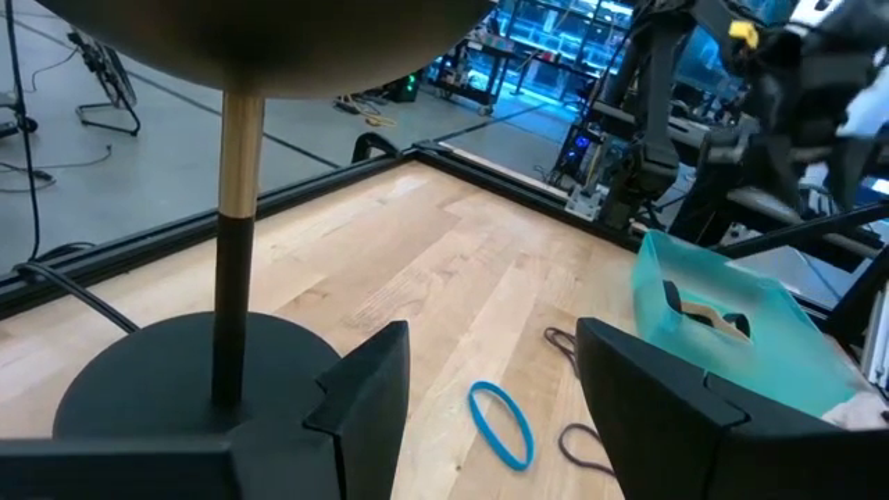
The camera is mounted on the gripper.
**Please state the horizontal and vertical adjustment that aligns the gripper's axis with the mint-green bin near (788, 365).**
right: 30.0 cm / down: 17.9 cm

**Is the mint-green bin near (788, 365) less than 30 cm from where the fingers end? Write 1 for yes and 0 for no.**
0

